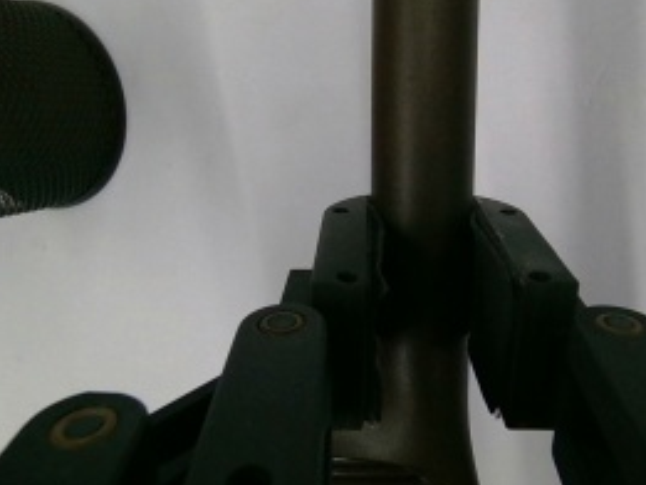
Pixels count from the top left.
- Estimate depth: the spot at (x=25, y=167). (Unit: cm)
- 19.4 cm
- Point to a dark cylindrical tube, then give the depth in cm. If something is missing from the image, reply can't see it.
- (x=422, y=95), 8.0 cm
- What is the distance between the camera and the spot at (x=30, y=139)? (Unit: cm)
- 19.1 cm
